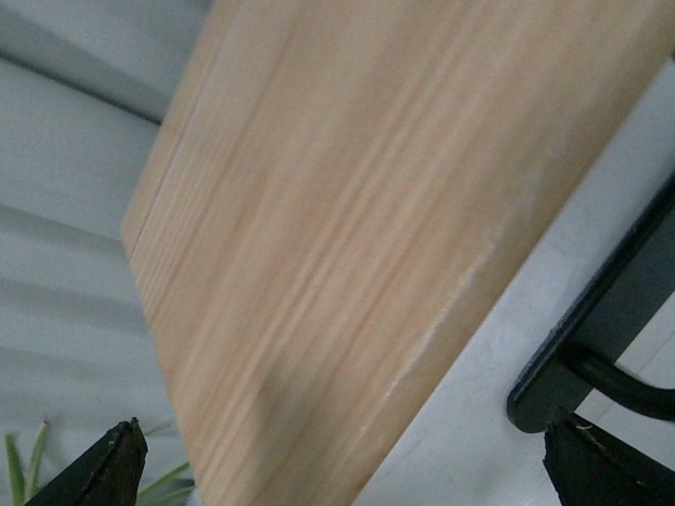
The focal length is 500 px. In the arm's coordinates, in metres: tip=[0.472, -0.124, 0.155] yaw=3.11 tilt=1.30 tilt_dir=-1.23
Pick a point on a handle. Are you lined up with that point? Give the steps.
Handle: at (624, 313)
Spot straight below the gripper: (393, 434)
Offset right in the image ~ 0.042 m
Offset up in the image ~ 0.028 m
Image right, in the arm's axes = (cos(yaw), sin(yaw)) = (cos(3.11), sin(3.11)) = (-1.000, 0.032)
Image up, in the arm's axes = (-sin(yaw), cos(yaw)) = (-0.032, -1.000)
Move = offset right * image right + offset up * image up = 0.042 * (-1.000, 0.032) + 0.028 * (-0.032, -1.000) = (-0.043, -0.027) m
New position = tip + move = (0.472, -0.124) + (-0.043, -0.027) = (0.429, -0.151) m
Length of the move = sqrt((-0.043)**2 + (-0.027)**2) = 0.051 m
Lined up (within 0.02 m)? 0.051 >= 0.02, so no
